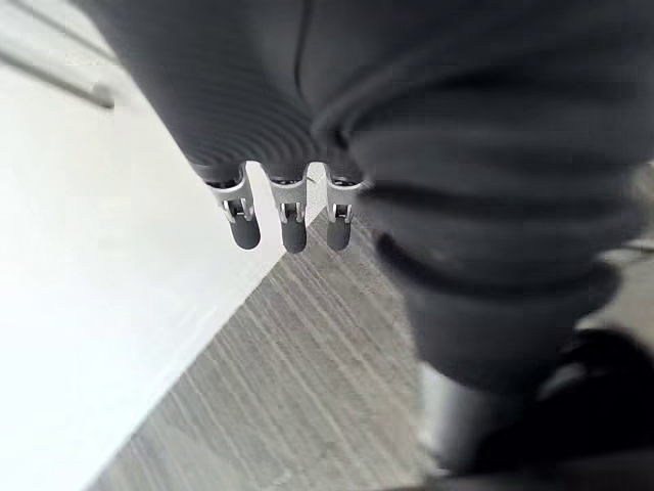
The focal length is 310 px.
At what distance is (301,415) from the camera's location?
28.07 inches

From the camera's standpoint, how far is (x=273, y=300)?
2.437ft

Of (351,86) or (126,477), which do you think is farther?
(126,477)

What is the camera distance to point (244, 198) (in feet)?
0.533

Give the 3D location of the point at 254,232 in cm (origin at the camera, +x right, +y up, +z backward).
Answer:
(-5.3, 1.4, -19.9)

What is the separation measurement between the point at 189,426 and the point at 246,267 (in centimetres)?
49.1

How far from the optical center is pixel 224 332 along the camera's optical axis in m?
0.802

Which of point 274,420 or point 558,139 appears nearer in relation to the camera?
point 558,139

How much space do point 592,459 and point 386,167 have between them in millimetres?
155

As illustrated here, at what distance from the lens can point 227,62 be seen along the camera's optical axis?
0.059 m

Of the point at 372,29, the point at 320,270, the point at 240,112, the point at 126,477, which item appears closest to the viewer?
the point at 372,29

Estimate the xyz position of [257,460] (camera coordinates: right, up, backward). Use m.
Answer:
(-0.200, -0.508, -0.766)

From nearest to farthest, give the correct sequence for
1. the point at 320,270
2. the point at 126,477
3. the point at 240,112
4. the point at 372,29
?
1. the point at 372,29
2. the point at 240,112
3. the point at 320,270
4. the point at 126,477

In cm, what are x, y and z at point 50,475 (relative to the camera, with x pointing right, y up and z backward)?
(-71.1, -54.3, -74.6)

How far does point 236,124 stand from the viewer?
0.077 meters

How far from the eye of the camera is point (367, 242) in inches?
25.43

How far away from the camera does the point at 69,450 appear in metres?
0.815

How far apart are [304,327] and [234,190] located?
23.25 inches

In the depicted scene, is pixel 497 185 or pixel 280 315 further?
pixel 280 315

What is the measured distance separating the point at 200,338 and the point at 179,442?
338 millimetres

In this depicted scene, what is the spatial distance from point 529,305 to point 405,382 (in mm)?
609

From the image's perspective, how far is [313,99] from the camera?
0.209ft

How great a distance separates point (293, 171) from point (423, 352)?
0.224ft
